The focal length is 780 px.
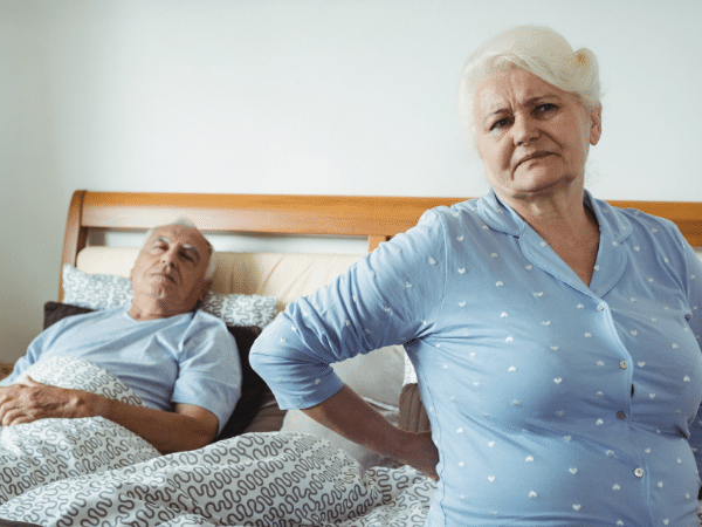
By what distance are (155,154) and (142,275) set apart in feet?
2.12

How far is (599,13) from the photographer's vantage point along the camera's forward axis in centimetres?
227

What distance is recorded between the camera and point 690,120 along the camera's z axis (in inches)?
87.5

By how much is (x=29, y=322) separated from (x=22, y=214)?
418mm

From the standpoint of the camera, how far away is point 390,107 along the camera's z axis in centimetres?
248

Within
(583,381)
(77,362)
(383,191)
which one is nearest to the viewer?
(583,381)

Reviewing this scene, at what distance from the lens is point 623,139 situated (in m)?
2.29

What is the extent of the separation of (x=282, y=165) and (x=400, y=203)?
450mm

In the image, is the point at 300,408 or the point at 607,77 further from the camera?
the point at 607,77

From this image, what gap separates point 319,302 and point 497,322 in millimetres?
230

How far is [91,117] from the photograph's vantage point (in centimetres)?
281

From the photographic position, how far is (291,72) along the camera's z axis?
2.57 meters

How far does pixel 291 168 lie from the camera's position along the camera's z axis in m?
2.60

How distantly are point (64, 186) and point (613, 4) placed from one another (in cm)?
196

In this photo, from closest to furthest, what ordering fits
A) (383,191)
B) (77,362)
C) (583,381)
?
1. (583,381)
2. (77,362)
3. (383,191)

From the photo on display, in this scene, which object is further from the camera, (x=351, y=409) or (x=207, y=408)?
(x=207, y=408)

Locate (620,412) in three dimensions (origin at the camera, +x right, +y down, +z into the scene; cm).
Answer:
(34, 19, 101)

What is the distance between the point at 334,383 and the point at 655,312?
1.46 feet

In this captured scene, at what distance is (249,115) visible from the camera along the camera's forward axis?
263 centimetres

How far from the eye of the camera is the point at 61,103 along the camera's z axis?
284 cm

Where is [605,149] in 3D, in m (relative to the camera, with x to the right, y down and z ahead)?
(0.73, -0.33, 2.30)

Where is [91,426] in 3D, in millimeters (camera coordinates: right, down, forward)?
(-573, 361, 1695)
